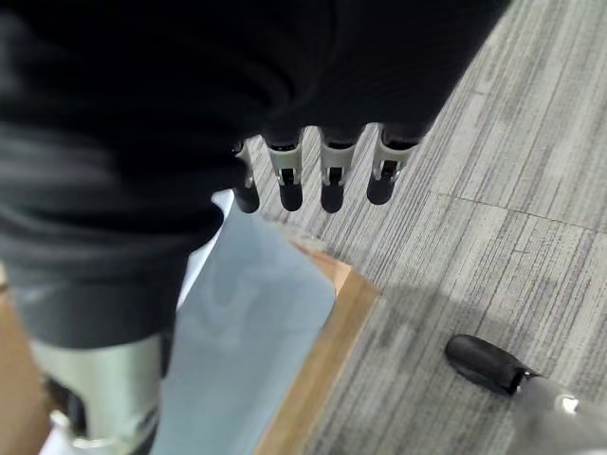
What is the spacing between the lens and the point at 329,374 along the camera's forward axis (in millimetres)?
606

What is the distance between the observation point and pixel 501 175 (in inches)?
21.94

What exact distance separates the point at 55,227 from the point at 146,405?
8.1 centimetres

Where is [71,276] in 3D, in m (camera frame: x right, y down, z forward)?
(-0.058, 0.009, 0.080)

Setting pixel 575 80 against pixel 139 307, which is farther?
pixel 575 80

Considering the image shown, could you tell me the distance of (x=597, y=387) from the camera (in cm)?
43.3

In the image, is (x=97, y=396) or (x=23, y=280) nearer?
(x=23, y=280)

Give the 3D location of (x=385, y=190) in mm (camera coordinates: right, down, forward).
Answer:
(59, -32, 183)

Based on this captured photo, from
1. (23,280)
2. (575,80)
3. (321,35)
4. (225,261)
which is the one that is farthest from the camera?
(575,80)

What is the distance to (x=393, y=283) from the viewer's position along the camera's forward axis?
599 millimetres

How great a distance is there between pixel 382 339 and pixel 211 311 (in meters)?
0.435

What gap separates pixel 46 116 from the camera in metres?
0.058

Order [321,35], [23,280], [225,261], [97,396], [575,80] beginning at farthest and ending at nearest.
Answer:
[575,80]
[225,261]
[97,396]
[23,280]
[321,35]

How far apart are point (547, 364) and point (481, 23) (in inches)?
23.47

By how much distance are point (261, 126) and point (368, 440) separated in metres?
0.638

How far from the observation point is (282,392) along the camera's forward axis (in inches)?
19.19

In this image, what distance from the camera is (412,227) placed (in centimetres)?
60.9

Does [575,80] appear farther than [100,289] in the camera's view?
Yes

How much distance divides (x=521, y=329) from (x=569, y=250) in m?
0.152

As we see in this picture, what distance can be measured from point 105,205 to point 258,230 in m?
0.200

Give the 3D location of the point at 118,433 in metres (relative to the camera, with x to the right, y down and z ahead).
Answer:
(-0.066, 0.074, 0.115)

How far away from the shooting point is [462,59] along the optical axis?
7.4cm

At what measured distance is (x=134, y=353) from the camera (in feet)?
0.338
